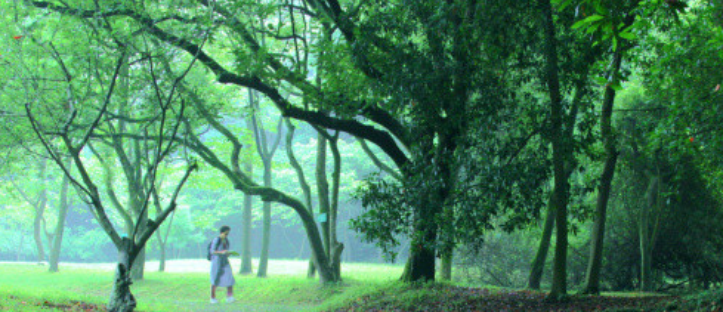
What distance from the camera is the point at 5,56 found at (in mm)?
13204

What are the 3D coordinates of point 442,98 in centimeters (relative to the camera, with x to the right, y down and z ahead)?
(142, -100, 1298)

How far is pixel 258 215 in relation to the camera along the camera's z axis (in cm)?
4474

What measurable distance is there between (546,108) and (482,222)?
228 centimetres

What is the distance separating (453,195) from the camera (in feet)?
42.4

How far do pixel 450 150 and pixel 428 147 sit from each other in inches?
20.9

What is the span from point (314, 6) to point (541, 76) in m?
5.82

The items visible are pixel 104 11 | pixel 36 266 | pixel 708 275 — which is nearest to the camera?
pixel 104 11

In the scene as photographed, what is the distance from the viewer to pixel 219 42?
19362 millimetres

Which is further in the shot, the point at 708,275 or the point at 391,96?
the point at 708,275

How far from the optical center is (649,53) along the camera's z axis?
1622cm

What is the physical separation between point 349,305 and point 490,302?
3828mm

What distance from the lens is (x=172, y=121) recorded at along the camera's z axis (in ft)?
60.7

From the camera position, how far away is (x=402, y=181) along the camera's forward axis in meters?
13.7

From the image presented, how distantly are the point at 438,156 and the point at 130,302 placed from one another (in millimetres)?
5995

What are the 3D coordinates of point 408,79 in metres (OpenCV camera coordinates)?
(0.83, -1.32, 12.90)

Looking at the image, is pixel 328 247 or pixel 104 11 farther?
pixel 328 247

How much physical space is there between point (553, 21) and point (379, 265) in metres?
30.2

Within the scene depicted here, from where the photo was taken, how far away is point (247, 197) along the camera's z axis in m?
29.5

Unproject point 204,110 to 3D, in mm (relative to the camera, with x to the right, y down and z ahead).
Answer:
(-3730, -1085, 18126)

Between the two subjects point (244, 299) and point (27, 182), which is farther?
point (27, 182)

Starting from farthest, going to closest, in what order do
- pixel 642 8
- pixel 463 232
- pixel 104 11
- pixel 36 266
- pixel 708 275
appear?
pixel 36 266, pixel 708 275, pixel 463 232, pixel 104 11, pixel 642 8

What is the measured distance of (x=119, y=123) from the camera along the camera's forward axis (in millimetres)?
23888
